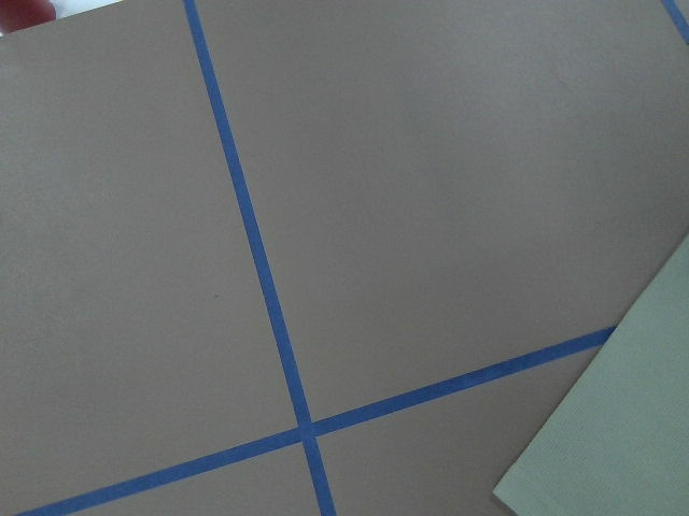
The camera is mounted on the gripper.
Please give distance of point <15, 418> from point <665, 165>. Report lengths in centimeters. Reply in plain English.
The estimated distance from point <665, 165> to point <15, 418> is 52.6 cm.
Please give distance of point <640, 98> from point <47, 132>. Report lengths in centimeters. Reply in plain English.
The estimated distance from point <47, 132> to point <640, 98> is 48.8 cm.
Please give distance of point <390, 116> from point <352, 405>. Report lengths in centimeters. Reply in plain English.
The estimated distance from point <352, 405> to point <390, 116> is 23.0 cm.
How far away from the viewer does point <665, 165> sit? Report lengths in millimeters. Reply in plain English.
The range from the camera to point <665, 165> is 394 mm.
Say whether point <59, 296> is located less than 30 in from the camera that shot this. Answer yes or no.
Yes
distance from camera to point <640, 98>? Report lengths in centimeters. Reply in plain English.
The distance between the lens and point <640, 98> is 40.9 cm.
